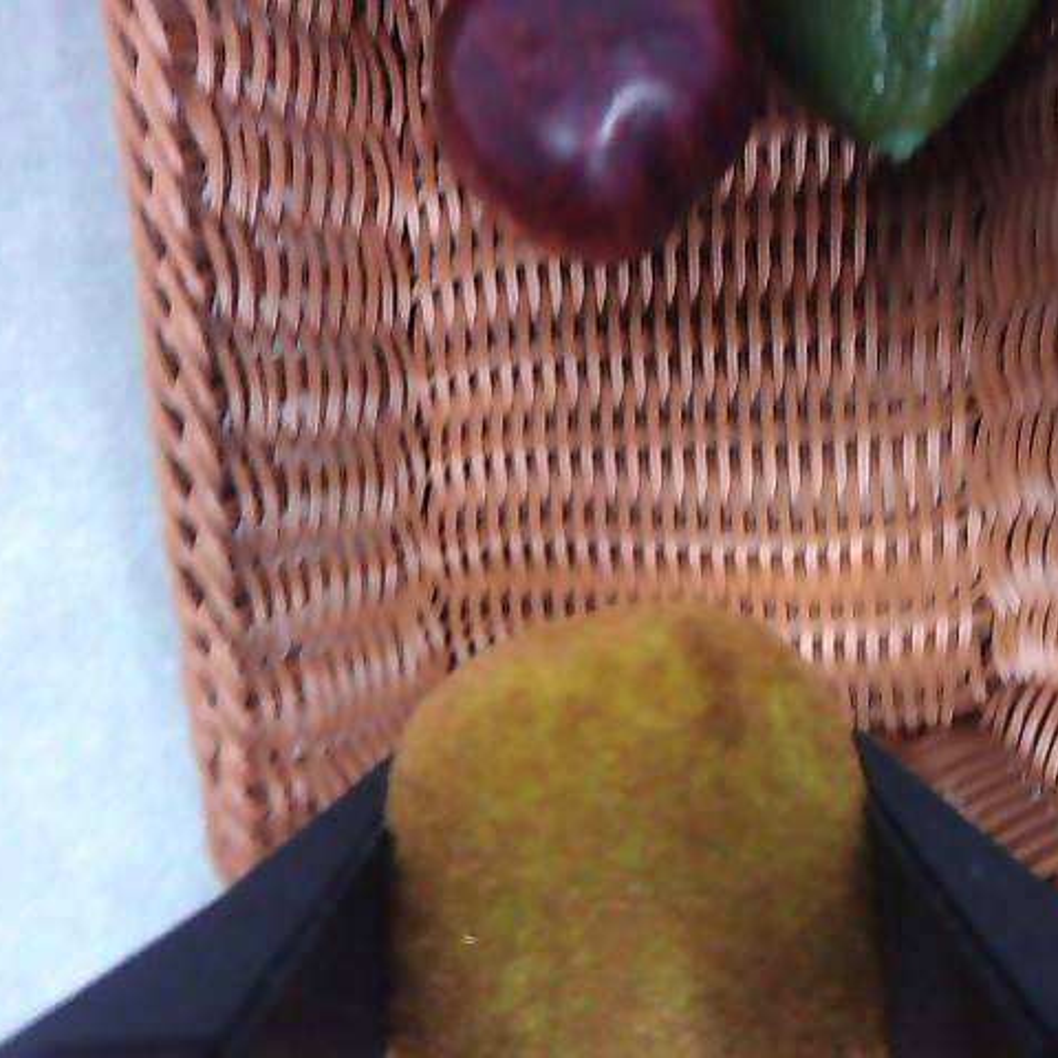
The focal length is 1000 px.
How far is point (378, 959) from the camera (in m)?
0.09
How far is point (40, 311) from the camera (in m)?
0.27
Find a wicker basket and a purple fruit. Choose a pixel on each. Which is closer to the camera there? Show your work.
Wicker basket: at (915, 413), depth ≈ 22.5 cm
Purple fruit: at (587, 115), depth ≈ 17.2 cm
Depths: 17.2 < 22.5
Closer: purple fruit
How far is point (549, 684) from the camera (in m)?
0.09
